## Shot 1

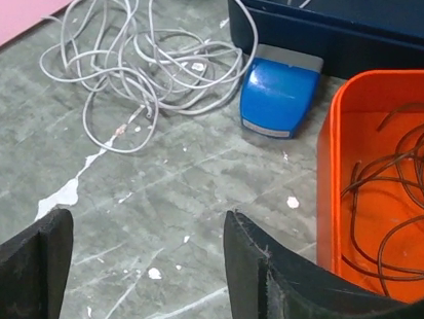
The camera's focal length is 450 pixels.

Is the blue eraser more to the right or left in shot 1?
Right.
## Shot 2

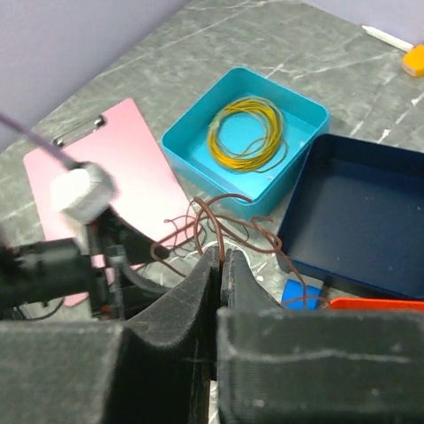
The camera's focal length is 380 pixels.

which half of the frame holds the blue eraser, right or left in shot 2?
Right.
